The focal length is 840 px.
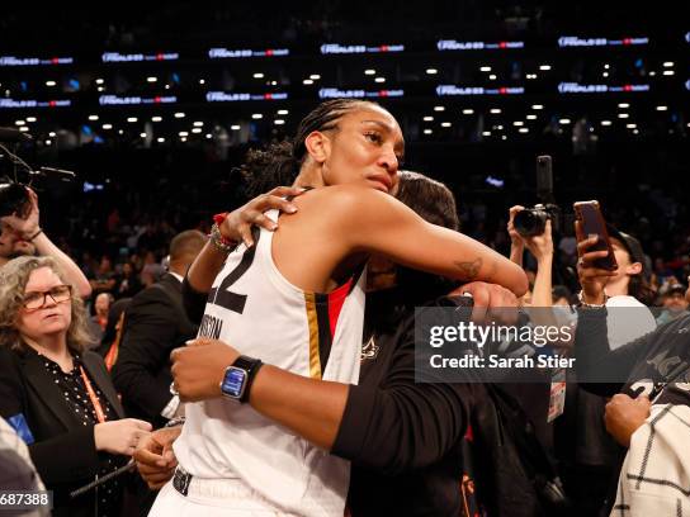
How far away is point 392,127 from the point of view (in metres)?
1.92

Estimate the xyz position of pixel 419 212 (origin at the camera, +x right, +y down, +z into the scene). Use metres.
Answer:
(0.18, -0.11, 2.08)

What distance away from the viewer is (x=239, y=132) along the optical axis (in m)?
19.7

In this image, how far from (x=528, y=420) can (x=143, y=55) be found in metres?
18.0

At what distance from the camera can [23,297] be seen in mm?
2869

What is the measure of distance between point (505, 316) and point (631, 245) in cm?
189

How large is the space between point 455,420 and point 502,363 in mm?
478

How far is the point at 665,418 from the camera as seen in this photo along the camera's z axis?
1907 mm

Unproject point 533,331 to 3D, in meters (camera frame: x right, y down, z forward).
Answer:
(0.52, 0.20, 2.32)

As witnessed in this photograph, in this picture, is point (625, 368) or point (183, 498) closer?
point (183, 498)

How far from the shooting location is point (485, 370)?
6.58 feet

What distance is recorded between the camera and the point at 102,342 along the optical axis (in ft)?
20.0

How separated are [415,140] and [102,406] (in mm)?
16110

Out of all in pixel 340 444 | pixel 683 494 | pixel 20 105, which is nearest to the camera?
pixel 340 444

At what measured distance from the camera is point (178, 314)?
12.9 feet

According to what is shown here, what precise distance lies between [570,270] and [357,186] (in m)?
1.92

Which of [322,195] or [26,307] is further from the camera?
[26,307]

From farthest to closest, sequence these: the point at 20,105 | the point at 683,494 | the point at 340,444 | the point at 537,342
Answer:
the point at 20,105
the point at 537,342
the point at 683,494
the point at 340,444

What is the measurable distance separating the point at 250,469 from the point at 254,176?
2.90 feet

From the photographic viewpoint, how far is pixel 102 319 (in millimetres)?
7781

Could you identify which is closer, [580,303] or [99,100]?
[580,303]

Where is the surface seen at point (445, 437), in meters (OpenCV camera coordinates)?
(0.19, 0.34, 1.62)

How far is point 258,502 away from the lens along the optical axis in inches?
62.5
